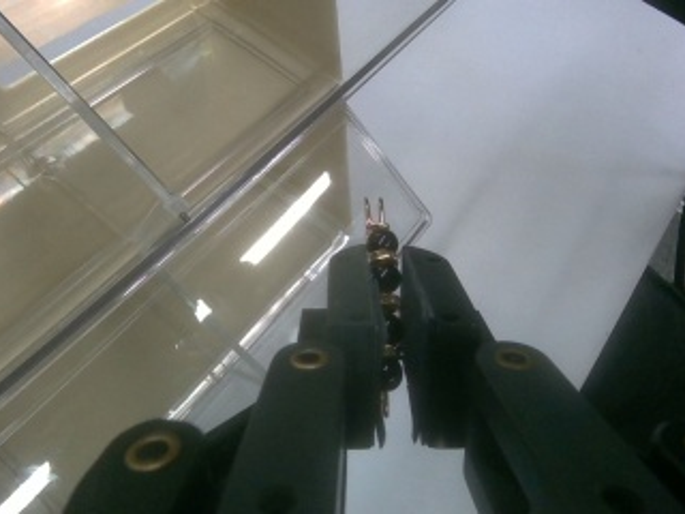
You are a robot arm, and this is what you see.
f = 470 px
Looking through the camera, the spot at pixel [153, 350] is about 11.5 inches away.
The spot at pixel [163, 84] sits 8.7 inches from the camera.
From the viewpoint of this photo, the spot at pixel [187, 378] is 11.4 inches away.
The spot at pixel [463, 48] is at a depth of 18.0 inches.
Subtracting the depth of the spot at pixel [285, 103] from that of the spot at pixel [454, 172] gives 6.4 inches.
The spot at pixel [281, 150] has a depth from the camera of 8.8 inches.
